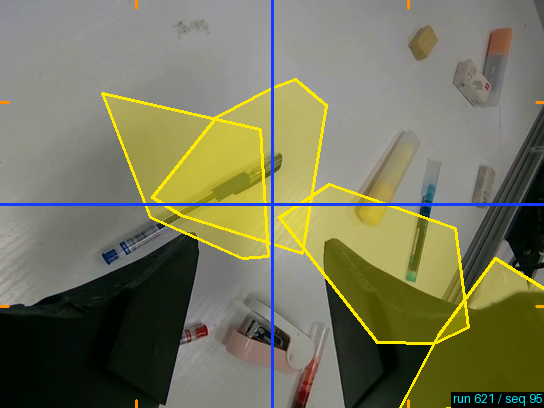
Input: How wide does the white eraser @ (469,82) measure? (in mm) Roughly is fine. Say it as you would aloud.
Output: thirty-four millimetres
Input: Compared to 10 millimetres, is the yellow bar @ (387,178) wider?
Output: yes
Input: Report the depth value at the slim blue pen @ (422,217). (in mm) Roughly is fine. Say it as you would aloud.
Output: three hundred seventy millimetres
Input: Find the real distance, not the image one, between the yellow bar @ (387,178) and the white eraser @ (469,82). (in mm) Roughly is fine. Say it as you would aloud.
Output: one hundred ninety-eight millimetres
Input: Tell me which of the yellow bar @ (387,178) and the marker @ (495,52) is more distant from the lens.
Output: the marker
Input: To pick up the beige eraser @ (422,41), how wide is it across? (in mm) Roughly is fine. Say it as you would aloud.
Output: twenty-five millimetres
